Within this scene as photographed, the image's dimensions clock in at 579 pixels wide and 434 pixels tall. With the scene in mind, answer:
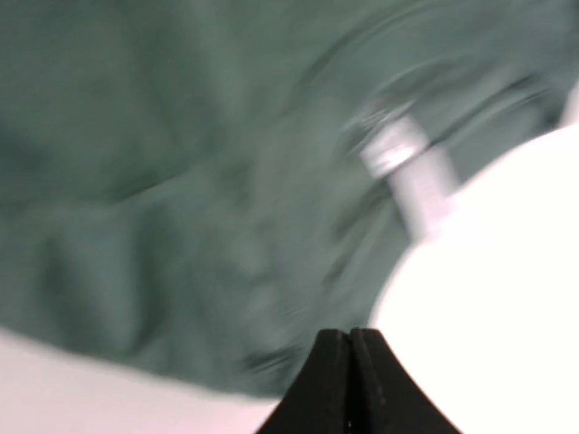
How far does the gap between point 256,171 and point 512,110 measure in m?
0.145

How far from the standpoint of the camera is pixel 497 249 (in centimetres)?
29.3

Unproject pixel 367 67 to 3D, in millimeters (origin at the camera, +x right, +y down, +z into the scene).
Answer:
(35, -68, 249)

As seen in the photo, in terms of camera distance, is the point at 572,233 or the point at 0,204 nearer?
the point at 0,204

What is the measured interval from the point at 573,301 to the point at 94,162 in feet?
0.900

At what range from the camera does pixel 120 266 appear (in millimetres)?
218

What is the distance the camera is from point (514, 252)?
29.7 cm

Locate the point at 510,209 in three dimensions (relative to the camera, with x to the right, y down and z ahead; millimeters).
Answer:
(121, -4, 293)

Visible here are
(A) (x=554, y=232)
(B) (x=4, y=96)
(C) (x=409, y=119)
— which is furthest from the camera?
(A) (x=554, y=232)

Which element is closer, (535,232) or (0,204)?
(0,204)

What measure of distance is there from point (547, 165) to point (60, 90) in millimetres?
247

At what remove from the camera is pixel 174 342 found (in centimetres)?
22.8

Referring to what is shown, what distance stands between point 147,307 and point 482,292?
0.576 ft

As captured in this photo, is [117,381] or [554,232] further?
[554,232]

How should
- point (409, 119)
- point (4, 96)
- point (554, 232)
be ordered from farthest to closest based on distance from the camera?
1. point (554, 232)
2. point (409, 119)
3. point (4, 96)

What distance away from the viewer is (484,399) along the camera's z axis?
29.8cm

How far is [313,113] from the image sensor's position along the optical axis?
0.242 metres

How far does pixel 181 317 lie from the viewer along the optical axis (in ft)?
0.748

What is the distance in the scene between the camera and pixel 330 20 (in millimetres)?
242

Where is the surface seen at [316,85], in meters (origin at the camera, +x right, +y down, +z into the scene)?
(0.012, -0.058, 0.242)

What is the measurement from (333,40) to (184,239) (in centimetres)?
10.8

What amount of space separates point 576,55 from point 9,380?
0.309 metres

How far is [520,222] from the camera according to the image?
0.297m
